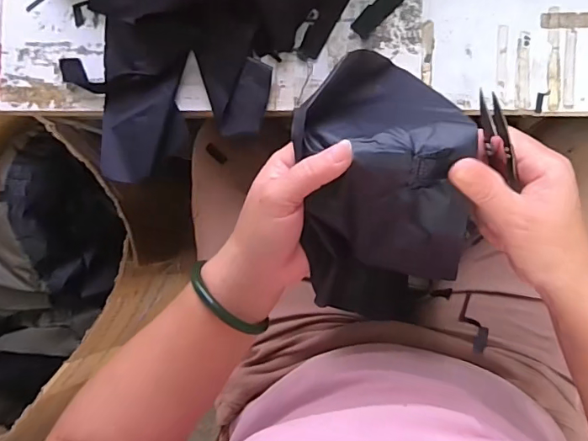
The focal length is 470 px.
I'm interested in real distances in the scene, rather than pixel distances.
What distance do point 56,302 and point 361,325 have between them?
2.238 feet

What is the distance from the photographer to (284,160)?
0.336 meters

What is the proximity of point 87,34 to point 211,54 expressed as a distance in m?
0.156

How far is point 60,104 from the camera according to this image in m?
0.509

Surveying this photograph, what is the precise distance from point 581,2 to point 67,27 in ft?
1.684

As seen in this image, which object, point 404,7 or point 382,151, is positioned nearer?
point 382,151

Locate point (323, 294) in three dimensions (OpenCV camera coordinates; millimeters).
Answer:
(23, 56, 367)

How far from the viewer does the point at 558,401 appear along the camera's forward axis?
0.449m

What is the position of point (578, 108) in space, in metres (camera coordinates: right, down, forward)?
(0.261, -0.103, 0.409)

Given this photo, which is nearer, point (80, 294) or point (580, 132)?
point (580, 132)

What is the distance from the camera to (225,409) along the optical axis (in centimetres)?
52.9

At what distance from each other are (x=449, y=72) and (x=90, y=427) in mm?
416

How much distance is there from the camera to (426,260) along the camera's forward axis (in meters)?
0.343

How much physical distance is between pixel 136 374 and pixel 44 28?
380mm

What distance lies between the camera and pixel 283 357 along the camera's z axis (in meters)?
0.512

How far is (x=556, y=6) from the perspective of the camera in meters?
0.413

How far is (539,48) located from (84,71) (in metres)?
0.451

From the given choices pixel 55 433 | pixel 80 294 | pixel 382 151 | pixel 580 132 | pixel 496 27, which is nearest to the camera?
pixel 382 151

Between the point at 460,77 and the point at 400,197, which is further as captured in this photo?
the point at 460,77

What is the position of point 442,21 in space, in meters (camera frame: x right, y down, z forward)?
(0.143, -0.191, 0.434)

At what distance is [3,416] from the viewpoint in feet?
2.960

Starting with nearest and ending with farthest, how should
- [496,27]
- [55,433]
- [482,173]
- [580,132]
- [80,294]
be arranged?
[482,173]
[55,433]
[496,27]
[580,132]
[80,294]

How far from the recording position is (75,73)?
0.500m
